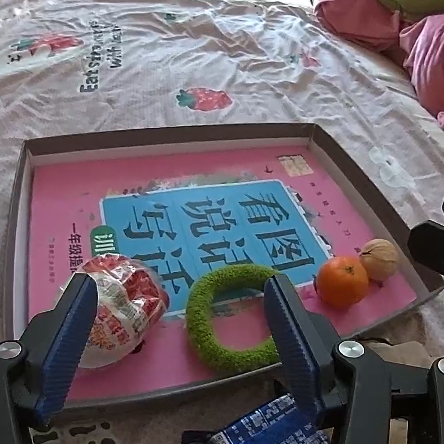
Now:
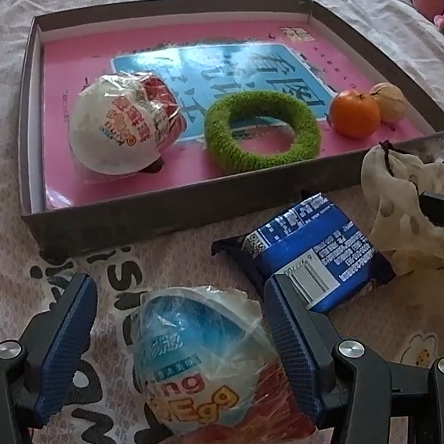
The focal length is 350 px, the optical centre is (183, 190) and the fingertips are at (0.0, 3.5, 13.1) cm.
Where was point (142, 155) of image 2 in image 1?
[122, 351]
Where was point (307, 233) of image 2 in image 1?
[270, 434]
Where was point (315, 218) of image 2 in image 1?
[280, 419]
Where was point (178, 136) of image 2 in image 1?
[160, 318]
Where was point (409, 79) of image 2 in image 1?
[403, 225]
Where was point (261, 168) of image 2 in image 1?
[235, 374]
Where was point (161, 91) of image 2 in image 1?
[143, 285]
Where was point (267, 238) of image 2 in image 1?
[231, 439]
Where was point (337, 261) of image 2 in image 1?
out of view
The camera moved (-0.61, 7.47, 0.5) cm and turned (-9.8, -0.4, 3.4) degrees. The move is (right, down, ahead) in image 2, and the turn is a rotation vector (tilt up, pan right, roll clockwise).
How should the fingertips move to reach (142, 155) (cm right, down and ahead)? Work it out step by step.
Same point in image 1: (122, 351)
Lens distortion: too large to triangulate
Depth ≈ 17.4 cm
Right of the camera = (x − centre x) × depth / focal length = (142 − 183) × 17.4 / 350 = -2.0 cm
Down from the camera = (y − centre y) × depth / focal length = (155 − 190) × 17.4 / 350 = -1.7 cm
From the fingertips = (right, down, depth) − fingertips = (-2.0, -1.7, 17.4) − (0.0, 3.5, 13.1) = (-2.0, -5.2, 4.3) cm
Would the fingertips close on that exact spot? no
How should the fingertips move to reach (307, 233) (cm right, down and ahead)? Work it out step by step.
Same point in image 1: (270, 434)
Lens distortion: too large to triangulate
Depth ≈ 15.4 cm
Right of the camera ≈ 5.7 cm
Down from the camera ≈ 2.0 cm
From the fingertips = (right, down, depth) − fingertips = (5.7, 2.0, 15.4) − (0.0, 3.5, 13.1) = (5.7, -1.5, 2.3) cm
Would the fingertips close on that exact spot? no
